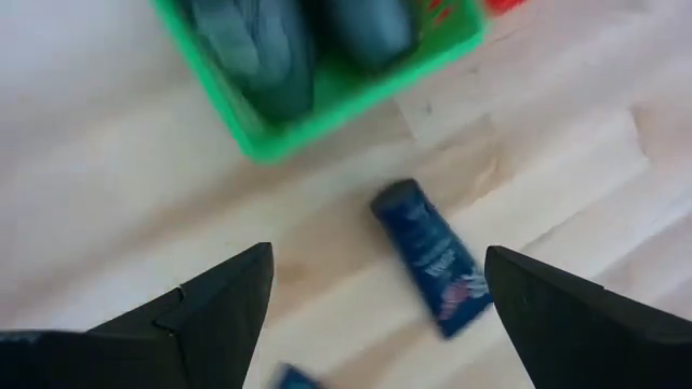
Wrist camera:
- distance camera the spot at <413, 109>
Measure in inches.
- Around 8 inches.
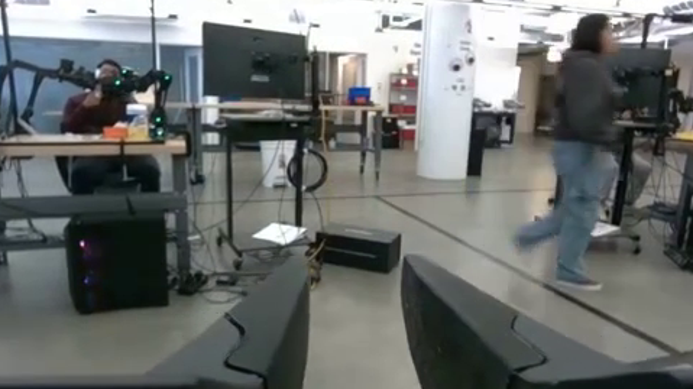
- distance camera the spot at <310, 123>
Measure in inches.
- Around 116 inches.
